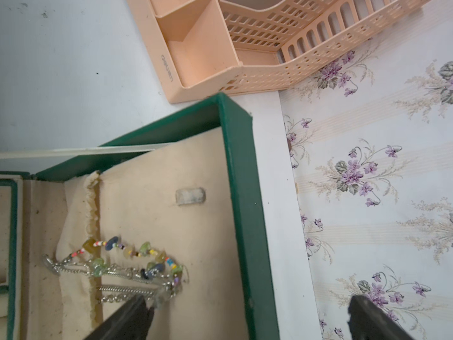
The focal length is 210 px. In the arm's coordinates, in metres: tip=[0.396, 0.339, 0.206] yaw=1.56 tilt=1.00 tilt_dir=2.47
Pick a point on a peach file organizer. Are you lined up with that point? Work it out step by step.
Peach file organizer: pixel (218, 46)
Where the gripper would land if it went straight down: (121, 270)
Offset right in the picture: about 0.056 m
Offset up in the picture: about 0.260 m
Picture right, in the arm's axes = (cos(yaw), sin(yaw)) = (cos(1.56), sin(1.56)) = (0.011, 1.000)
Picture up, in the arm's axes = (-sin(yaw), cos(yaw)) = (-1.000, 0.011)
Move = offset right * picture right + offset up * picture up = 0.056 * (0.011, 1.000) + 0.260 * (-1.000, 0.011) = (-0.259, 0.059) m
New position = tip + move = (0.396, 0.339) + (-0.259, 0.059) = (0.137, 0.398) m
Distance to move = sqrt((-0.259)^2 + 0.059^2) = 0.266 m
Lined up (within 0.02 m)? 0.266 >= 0.02, so no
